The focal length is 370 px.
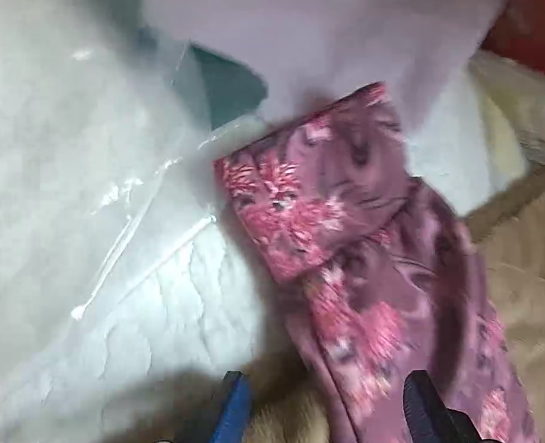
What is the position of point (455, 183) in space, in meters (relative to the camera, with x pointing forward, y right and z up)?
(0.208, 0.114, 0.028)

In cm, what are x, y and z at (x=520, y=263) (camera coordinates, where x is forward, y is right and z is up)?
(21.9, 18.0, -2.5)

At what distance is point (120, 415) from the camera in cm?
10.6

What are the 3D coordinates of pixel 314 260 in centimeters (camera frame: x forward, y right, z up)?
(13.7, 1.6, -1.5)

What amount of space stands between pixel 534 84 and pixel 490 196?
125 millimetres

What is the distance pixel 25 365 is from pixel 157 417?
0.172 feet

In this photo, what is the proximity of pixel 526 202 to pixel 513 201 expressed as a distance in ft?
0.066

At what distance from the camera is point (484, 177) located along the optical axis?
222 millimetres

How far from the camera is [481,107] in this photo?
0.797 feet

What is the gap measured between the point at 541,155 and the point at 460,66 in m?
0.102

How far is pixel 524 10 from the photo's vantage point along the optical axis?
0.750 ft

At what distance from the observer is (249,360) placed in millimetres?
131

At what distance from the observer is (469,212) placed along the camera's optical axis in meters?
0.208

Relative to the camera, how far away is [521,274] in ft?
0.710

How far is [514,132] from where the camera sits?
0.241m

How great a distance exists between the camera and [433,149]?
20.8 centimetres
